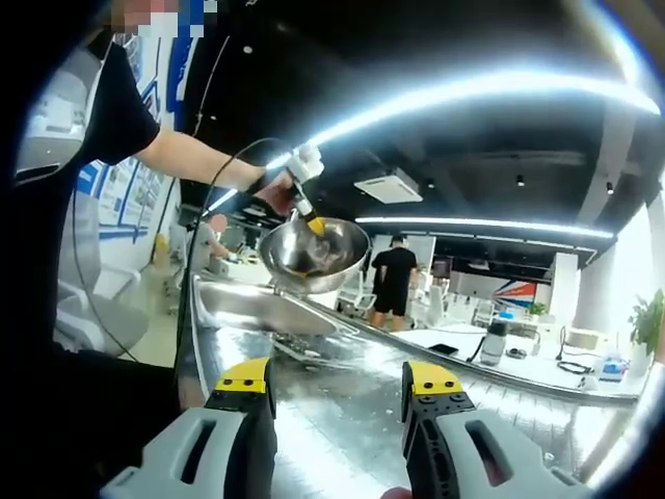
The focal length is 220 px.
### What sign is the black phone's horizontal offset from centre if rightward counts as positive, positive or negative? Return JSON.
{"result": "positive"}

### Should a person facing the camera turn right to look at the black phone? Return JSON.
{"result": "no"}

